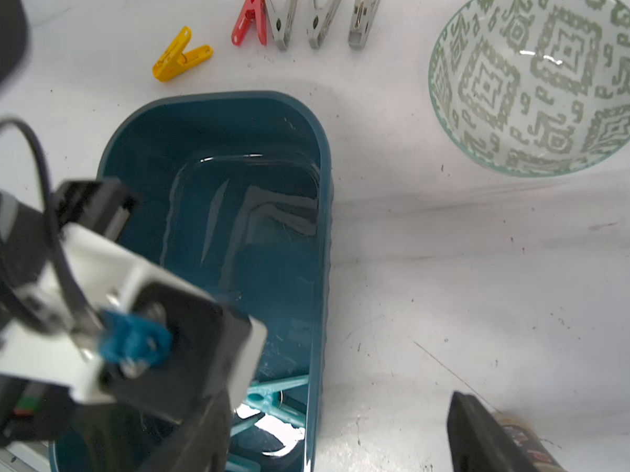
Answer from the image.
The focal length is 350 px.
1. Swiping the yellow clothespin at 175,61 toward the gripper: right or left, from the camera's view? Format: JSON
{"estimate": "right"}
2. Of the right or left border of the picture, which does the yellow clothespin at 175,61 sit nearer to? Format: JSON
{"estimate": "left"}
